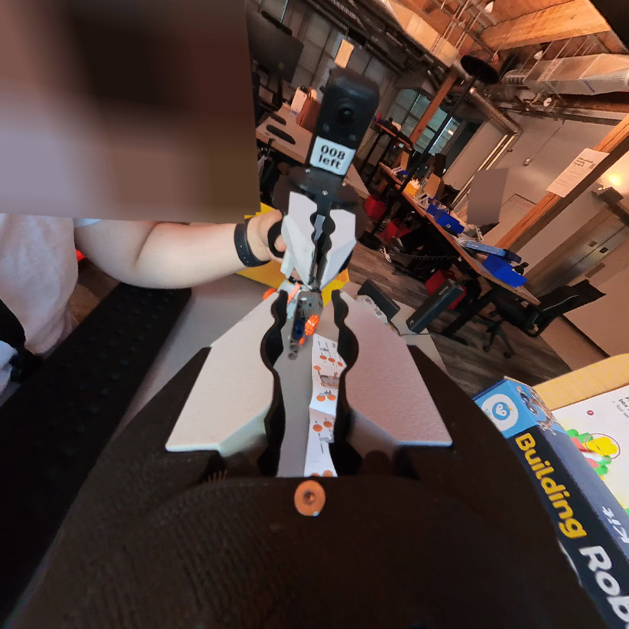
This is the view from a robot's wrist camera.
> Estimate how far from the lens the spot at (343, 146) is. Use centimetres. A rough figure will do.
25
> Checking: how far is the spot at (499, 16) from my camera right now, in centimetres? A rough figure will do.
463
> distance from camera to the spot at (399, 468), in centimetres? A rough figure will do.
7
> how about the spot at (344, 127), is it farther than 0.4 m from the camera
no
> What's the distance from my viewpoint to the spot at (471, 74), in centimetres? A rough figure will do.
252
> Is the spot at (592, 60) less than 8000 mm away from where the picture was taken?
yes
